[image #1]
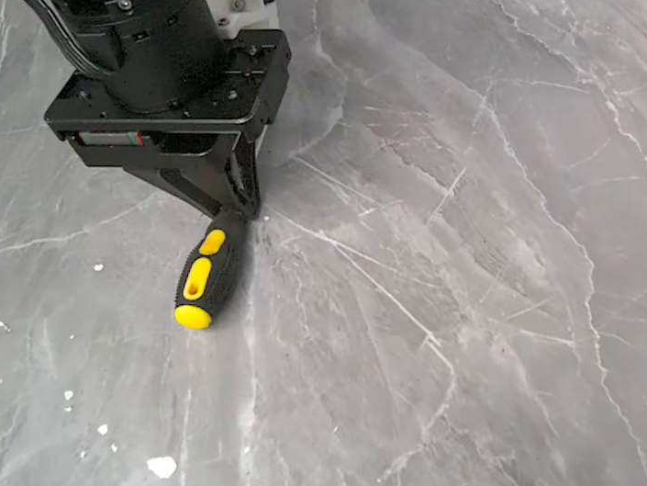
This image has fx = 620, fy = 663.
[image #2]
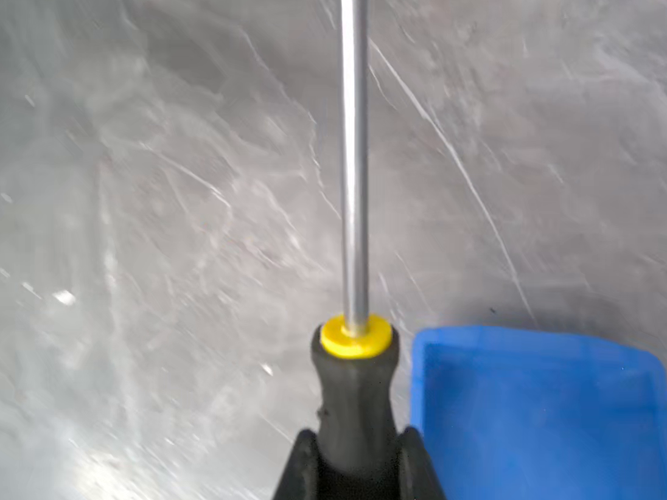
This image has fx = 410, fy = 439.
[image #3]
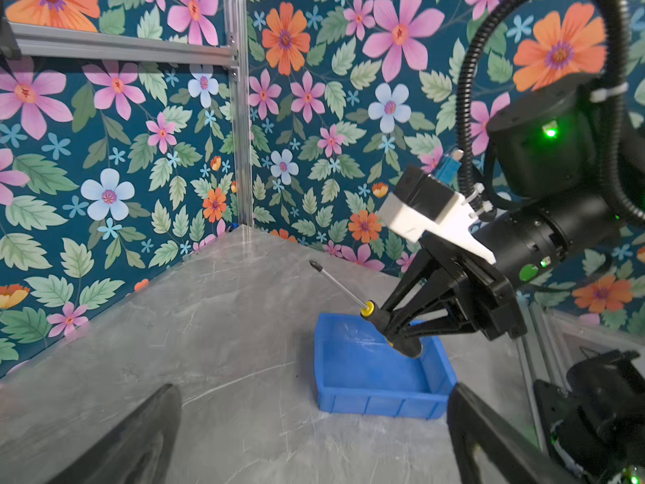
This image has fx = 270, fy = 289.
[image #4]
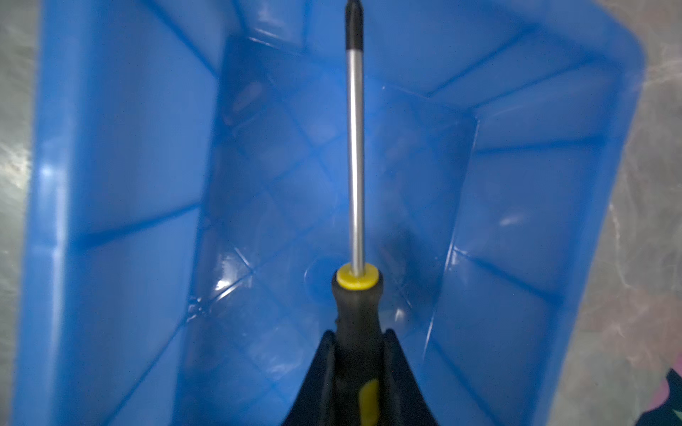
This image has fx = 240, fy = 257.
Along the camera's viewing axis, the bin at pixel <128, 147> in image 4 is 5.6 centimeters out.
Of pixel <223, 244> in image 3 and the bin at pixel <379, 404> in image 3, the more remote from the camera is pixel <223, 244> in image 3.
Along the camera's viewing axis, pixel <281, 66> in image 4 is 9.7 centimeters out.
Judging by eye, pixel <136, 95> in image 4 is 5.5 centimeters from the camera.
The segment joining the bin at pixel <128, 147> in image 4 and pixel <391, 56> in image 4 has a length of 8.2 centimeters.
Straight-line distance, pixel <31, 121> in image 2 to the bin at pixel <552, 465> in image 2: 51.3 centimeters.
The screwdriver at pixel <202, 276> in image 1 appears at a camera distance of 34.3 centimeters.
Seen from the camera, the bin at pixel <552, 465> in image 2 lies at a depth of 25.3 centimeters.
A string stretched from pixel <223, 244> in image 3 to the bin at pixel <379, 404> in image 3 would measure 55.1 centimeters.
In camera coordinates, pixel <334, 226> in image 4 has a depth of 11.2 centimeters.
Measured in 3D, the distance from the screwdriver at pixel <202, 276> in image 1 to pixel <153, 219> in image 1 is 7.6 centimeters.
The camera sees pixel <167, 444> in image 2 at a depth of 29.0 centimeters.
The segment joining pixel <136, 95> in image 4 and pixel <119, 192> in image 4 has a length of 2.1 centimeters.
